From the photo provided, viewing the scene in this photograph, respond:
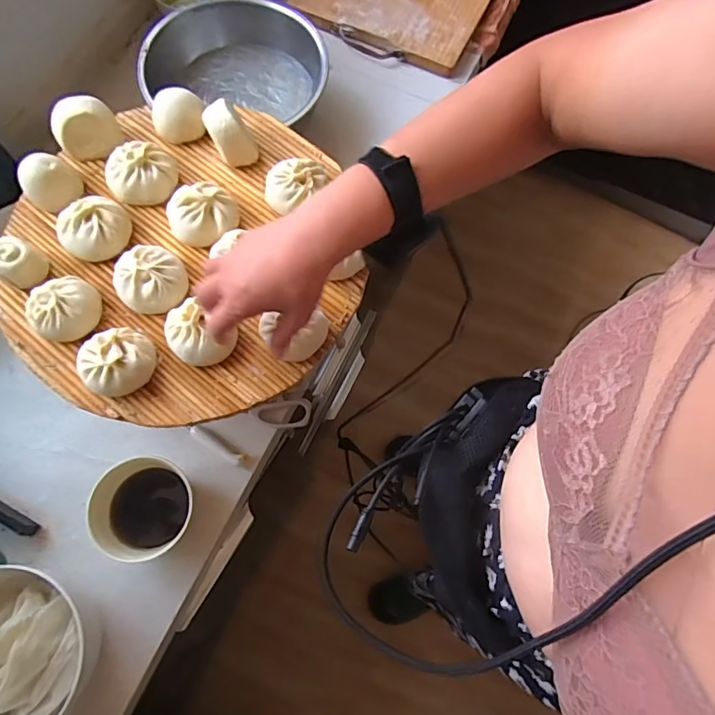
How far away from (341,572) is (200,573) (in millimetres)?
724

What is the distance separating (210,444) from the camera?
603 mm

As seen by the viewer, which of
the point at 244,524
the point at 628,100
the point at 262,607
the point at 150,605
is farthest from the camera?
the point at 262,607

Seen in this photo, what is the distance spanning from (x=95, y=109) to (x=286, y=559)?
1055mm

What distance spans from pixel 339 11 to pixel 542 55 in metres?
0.658

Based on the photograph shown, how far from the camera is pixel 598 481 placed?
0.754 ft

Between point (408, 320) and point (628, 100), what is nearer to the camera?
point (628, 100)

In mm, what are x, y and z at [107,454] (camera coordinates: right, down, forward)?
(-315, 126, 612)

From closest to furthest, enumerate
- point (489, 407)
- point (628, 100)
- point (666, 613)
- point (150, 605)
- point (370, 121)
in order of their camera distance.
point (666, 613), point (628, 100), point (489, 407), point (150, 605), point (370, 121)

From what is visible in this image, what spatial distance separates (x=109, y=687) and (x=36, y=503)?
0.764ft

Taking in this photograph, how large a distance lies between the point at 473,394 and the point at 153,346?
32.6cm

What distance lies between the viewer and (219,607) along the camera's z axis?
119.2cm

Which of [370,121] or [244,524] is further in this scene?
[370,121]

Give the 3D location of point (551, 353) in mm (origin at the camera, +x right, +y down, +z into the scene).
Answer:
(645, -6, 1563)

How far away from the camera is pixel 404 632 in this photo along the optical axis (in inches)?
45.42

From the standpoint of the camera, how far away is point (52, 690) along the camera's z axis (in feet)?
1.560

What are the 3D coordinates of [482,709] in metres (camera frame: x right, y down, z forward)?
(0.311, 0.873, 1.124)

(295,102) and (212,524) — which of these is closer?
(212,524)

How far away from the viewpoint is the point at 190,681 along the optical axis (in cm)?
111.3

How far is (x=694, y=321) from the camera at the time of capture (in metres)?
0.200

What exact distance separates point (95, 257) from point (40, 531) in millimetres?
335

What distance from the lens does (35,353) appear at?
1.662 ft

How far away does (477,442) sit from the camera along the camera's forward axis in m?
0.418
